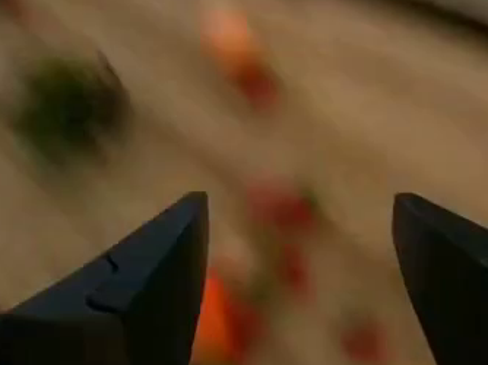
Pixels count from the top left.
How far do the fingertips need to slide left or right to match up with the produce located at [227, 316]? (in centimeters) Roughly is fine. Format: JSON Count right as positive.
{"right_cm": -4}
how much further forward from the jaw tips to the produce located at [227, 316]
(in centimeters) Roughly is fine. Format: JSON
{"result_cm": 20}
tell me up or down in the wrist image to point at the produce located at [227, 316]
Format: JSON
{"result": "down"}
